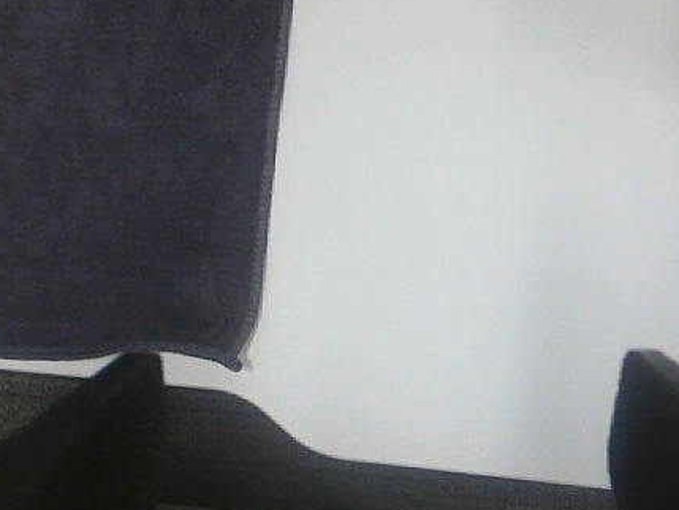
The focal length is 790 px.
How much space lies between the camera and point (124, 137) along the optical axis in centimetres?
41.2

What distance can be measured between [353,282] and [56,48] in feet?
0.660

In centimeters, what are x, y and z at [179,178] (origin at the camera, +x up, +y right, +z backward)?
(3.9, -8.1, -40.5)

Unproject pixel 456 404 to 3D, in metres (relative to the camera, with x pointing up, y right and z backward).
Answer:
(-0.070, 0.055, -0.374)

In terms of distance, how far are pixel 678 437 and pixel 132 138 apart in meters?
0.356

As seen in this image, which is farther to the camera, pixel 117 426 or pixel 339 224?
pixel 339 224

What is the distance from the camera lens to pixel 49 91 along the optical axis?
1.380 ft

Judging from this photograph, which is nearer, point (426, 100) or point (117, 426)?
point (117, 426)

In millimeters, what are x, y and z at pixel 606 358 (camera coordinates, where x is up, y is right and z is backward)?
(-48, 124, -365)

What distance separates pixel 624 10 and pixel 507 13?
5.8 cm

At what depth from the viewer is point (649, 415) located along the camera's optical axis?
10.6 centimetres

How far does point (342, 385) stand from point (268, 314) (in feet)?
0.164

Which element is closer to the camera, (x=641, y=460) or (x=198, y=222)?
(x=641, y=460)

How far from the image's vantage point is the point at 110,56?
0.418 m

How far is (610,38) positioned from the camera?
1.248 feet

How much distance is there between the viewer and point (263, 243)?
1.290 feet

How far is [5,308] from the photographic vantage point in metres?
0.411

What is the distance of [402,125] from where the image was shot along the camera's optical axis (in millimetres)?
391

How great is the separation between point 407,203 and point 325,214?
0.041m

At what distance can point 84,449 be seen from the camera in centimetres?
9.4
